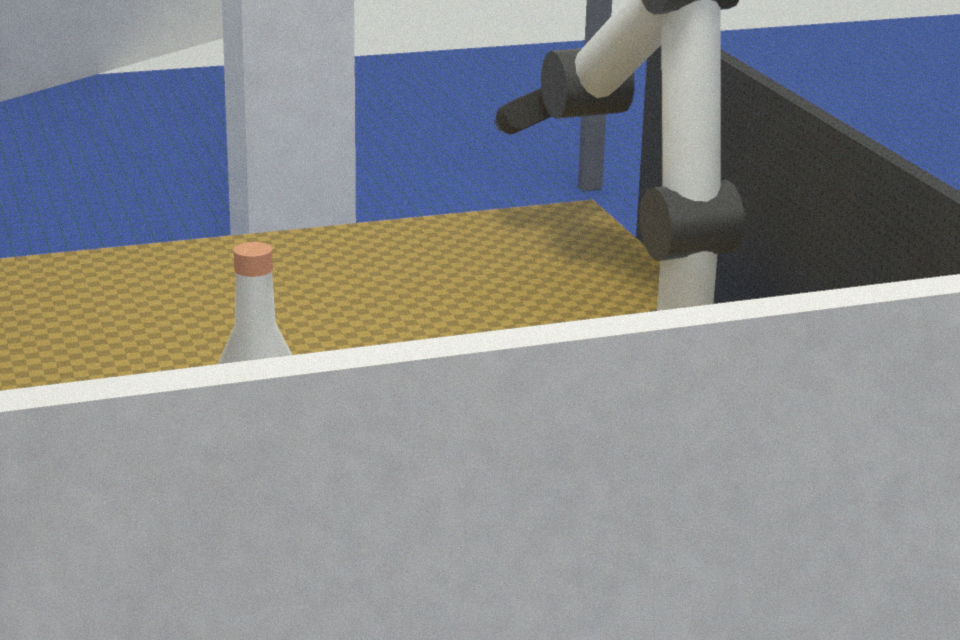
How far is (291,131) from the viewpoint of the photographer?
12.390 feet

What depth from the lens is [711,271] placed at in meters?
1.860

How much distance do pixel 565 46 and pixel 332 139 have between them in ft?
8.411

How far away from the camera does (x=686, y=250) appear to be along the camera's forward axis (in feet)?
6.001

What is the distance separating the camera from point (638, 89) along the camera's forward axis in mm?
5773

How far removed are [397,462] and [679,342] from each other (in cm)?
14.5

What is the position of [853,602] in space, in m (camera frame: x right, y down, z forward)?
(0.198, 0.150, 0.936)

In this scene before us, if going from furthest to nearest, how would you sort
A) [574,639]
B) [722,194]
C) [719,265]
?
[719,265] > [722,194] > [574,639]

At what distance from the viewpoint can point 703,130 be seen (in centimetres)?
180.4

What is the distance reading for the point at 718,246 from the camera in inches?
72.47

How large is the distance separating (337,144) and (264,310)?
247.6cm

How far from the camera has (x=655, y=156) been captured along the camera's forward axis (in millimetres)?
2326

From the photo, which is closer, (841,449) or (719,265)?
(841,449)

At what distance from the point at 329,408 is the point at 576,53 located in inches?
50.41

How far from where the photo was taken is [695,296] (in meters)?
1.862

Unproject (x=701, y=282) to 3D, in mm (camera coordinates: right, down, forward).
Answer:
(233, -39, 1857)

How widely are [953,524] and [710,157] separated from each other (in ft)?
3.021

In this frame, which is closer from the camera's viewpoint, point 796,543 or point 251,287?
point 796,543

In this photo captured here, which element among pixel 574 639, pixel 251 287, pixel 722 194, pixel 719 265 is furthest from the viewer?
pixel 719 265

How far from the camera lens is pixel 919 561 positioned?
940 mm

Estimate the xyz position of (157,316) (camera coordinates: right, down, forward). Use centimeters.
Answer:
(-36.2, -0.4, 198.3)

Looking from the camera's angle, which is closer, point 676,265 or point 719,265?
point 676,265

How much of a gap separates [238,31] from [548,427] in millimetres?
2989
